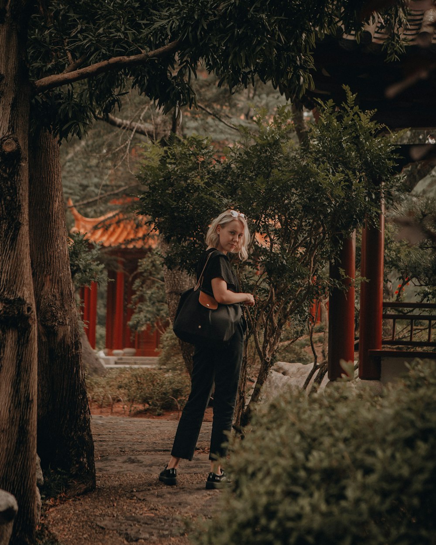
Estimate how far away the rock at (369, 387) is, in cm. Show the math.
Endpoints: (354, 385), (383, 387)
Actual size ~ 31.4 cm
Size in pixels = sqrt((383 - 354)**2 + (387 - 385)**2) = 29 px
Focal length ~ 560 px
Depth = focal length * actual size / size in pixels = 560 * 31.4 / 29 = 606.3 cm
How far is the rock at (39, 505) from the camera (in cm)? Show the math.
Endpoints: (38, 487), (38, 521)
Actual size ~ 19.7 cm
Size in pixels = 521 - 487 = 34 px
Depth = focal length * actual size / size in pixels = 560 * 19.7 / 34 = 324.5 cm
